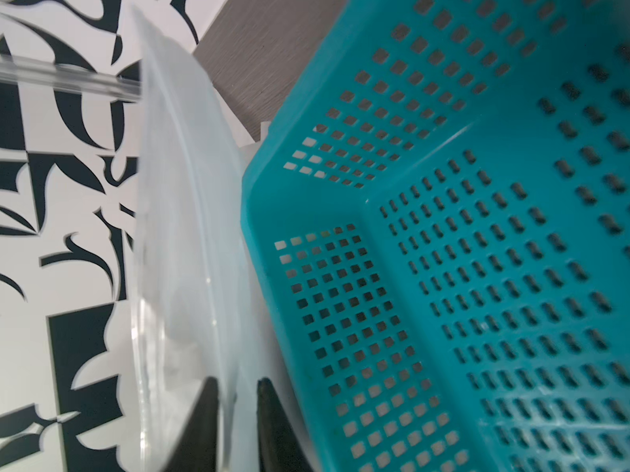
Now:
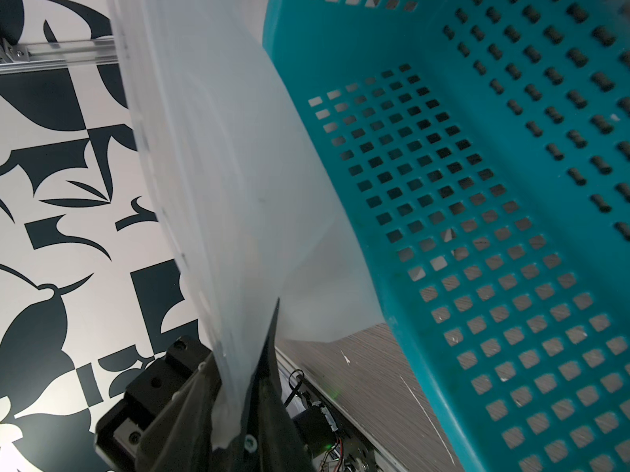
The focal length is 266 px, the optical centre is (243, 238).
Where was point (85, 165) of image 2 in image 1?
[15, 189]
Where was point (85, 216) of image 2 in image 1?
[2, 246]
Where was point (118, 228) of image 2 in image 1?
[42, 264]
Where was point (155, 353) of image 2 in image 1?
[59, 413]
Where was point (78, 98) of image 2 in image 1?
[23, 117]
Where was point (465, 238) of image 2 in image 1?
[386, 396]
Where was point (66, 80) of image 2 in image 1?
[12, 95]
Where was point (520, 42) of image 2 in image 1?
[429, 245]
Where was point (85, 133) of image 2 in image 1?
[23, 155]
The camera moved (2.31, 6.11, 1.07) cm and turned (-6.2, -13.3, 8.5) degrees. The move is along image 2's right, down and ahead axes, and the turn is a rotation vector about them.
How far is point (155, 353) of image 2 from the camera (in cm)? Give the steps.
Same point in image 1: (59, 413)
Lens distortion: small, but non-square pixels can throw off triangulation
Depth by eye ≈ 67.3 cm
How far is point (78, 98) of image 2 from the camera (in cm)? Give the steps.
Same point in image 1: (23, 117)
Lens distortion: small, but non-square pixels can throw off triangulation
Depth by eye ≈ 60.1 cm
